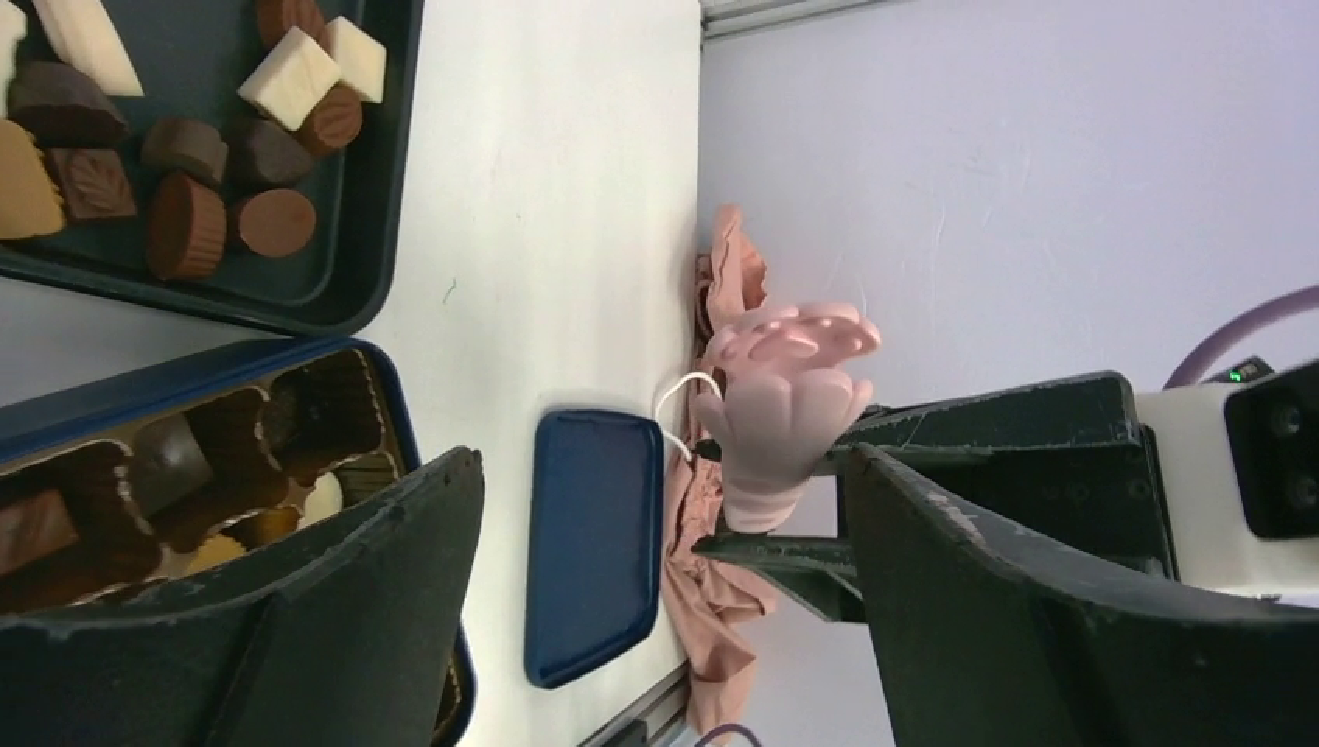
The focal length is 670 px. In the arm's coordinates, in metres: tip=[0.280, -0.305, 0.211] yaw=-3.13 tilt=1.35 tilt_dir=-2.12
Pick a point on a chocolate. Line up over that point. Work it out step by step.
Chocolate: at (61, 108)
Spot straight below the gripper: (167, 455)
Error right in the image ≈ -0.036 m
Error up in the image ≈ 0.100 m
Image right, in the arm's axes = (cos(yaw), sin(yaw)) = (cos(-3.13), sin(-3.13)) = (-1.000, -0.012)
Image up, in the arm's axes = (-sin(yaw), cos(yaw)) = (0.012, -1.000)
Move = error right × image right + error up × image up = -0.036 × (-1.000, -0.012) + 0.100 × (0.012, -1.000) = (0.037, -0.100) m
Target = tip + move = (0.280, -0.305) + (0.037, -0.100) = (0.317, -0.405) m
Distance to move = √(0.037² + (-0.100)²) = 0.107 m
Lined up to begin with (within 0.02 m)? 0.107 ≥ 0.02, so no
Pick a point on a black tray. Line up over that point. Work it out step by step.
Black tray: at (308, 294)
Spot straight below the gripper: (167, 455)
Error right in the image ≈ 0.065 m
Error up in the image ≈ 0.067 m
Image right, in the arm's axes = (cos(yaw), sin(yaw)) = (cos(-3.13), sin(-3.13)) = (-1.000, -0.012)
Image up, in the arm's axes = (-sin(yaw), cos(yaw)) = (0.012, -1.000)
Move = error right × image right + error up × image up = 0.065 × (-1.000, -0.012) + 0.067 × (0.012, -1.000) = (-0.064, -0.068) m
Target = tip + move = (0.280, -0.305) + (-0.064, -0.068) = (0.216, -0.373) m
Distance to move = √((-0.064)² + (-0.068)²) = 0.093 m
Lined up to begin with (within 0.02 m)? 0.093 ≥ 0.02, so no
